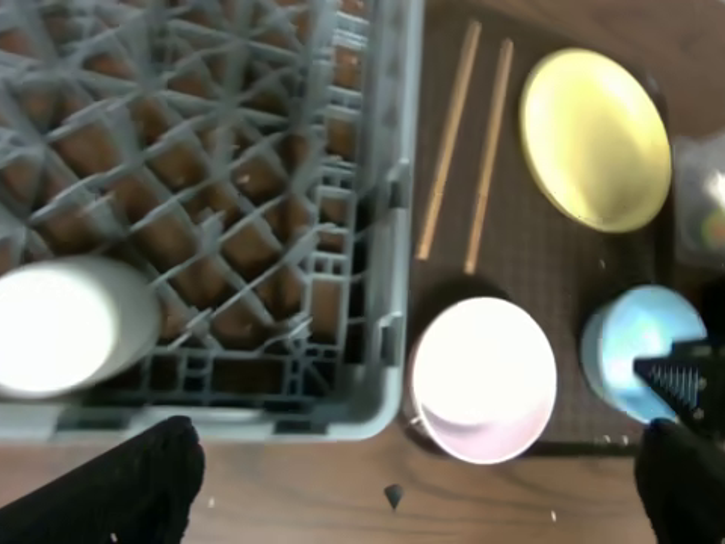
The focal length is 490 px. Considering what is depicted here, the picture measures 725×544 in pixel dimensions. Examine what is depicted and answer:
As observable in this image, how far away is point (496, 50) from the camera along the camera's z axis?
0.46 meters

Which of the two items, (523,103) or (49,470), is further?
(523,103)

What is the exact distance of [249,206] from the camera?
1.157 ft

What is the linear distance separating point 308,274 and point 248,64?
163 mm

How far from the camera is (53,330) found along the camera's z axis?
231 millimetres

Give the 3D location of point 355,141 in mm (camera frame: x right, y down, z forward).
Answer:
(-4, -102, 386)

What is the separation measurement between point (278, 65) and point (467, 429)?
1.048 ft

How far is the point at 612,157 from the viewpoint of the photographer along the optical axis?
18.85 inches

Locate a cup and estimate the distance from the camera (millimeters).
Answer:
(49, 327), 231 millimeters

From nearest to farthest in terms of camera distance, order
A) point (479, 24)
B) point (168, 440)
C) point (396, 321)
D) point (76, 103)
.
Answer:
point (168, 440), point (396, 321), point (76, 103), point (479, 24)

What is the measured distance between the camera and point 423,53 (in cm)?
43.2

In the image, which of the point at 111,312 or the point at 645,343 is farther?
the point at 645,343

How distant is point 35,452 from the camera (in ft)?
1.02

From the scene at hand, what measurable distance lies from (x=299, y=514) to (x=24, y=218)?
0.26 m

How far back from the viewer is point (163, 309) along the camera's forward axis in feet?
1.09

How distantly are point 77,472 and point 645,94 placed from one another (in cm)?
57.3

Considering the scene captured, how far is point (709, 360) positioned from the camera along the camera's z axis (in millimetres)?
285

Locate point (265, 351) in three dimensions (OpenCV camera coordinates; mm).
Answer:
(-66, 54, 345)
